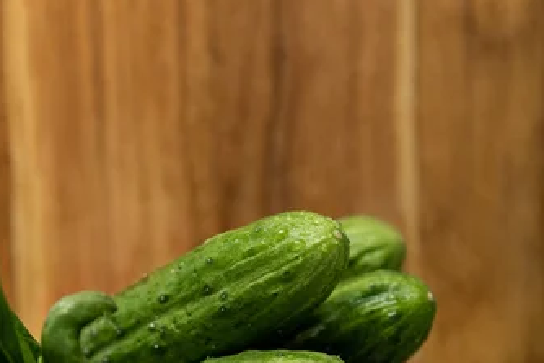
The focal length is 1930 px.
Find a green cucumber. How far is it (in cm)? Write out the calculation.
Pixel: (220, 297)
Opposite edges: (44, 352), (344, 238)
Apparent size = √((344 - 44)² + (352 - 238)²) = 321 px
Real size ≈ 9.6 cm
Distance from the camera = focal length × real size / apparent size = 1930 × 9.6 / 321 = 57.7 cm
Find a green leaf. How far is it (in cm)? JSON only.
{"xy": [69, 341], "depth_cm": 53.6}
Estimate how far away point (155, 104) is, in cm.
70.0
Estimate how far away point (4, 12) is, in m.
0.700
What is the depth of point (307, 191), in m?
0.703
